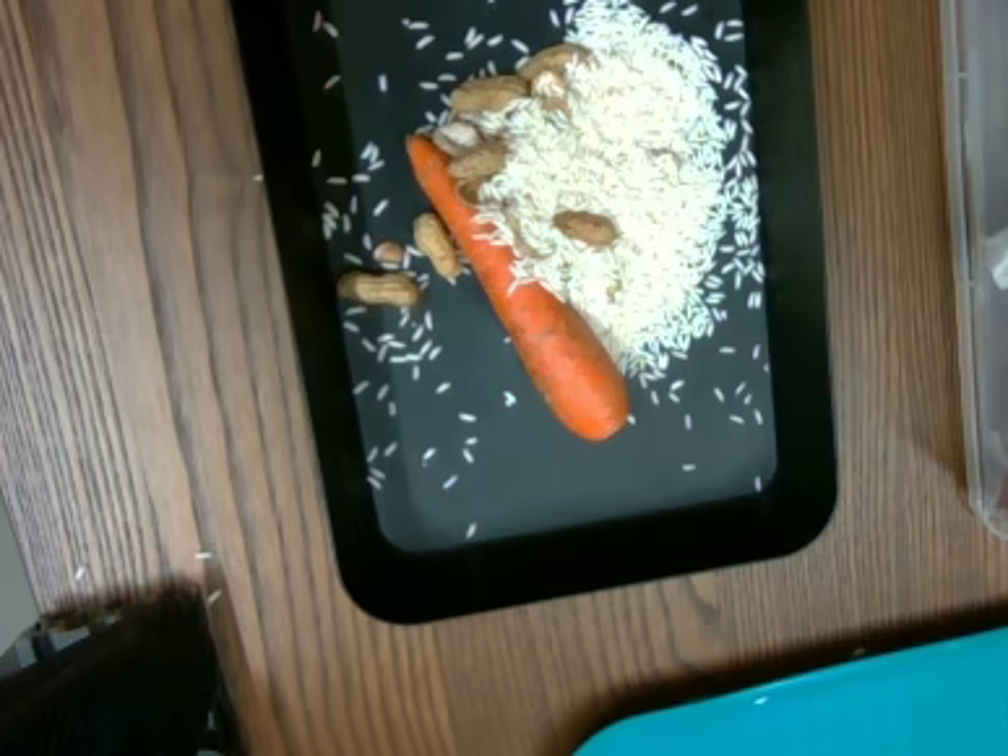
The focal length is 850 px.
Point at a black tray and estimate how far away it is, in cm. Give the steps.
Location: (566, 517)
Edges: (283, 250), (819, 212)
Apparent span = √((819 − 283)² + (250 − 212)²) = 537 px
Actual span ≈ 20.4 cm
Depth = focal length × actual span ÷ apparent span = 850 × 20.4 ÷ 537 = 32.3 cm
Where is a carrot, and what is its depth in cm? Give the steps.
Location: (576, 379)
Edges: (416, 137), (613, 432)
Apparent span = √((613 − 416)² + (432 − 137)²) = 355 px
Actual span ≈ 12.8 cm
Depth = focal length × actual span ÷ apparent span = 850 × 12.8 ÷ 355 = 30.6 cm
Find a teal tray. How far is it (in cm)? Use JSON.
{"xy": [879, 733], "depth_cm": 39.3}
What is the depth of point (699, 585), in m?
0.36
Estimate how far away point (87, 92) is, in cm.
28.6
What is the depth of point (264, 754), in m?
0.34
